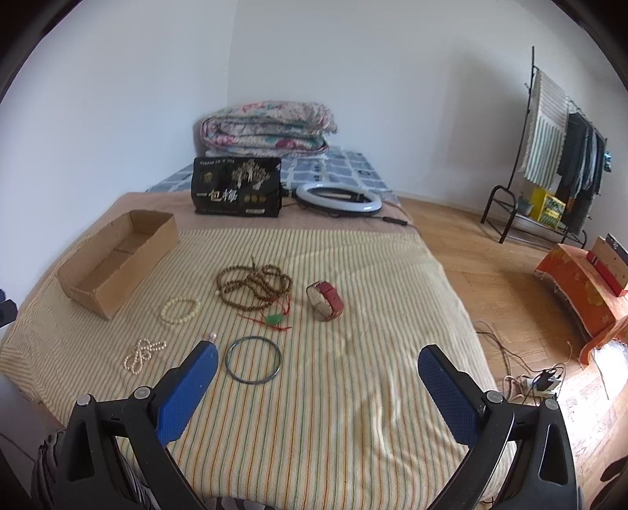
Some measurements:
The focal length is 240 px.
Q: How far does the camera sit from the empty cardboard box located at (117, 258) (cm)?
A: approx. 39.0 cm
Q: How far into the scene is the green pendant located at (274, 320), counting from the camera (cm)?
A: approx. 33.2 cm
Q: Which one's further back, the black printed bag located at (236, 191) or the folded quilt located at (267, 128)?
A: the folded quilt
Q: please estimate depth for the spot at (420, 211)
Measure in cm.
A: approx. 161.9 cm
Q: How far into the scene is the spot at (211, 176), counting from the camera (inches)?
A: approx. 21.1 in
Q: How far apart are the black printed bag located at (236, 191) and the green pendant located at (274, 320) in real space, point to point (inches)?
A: approx. 14.7 in
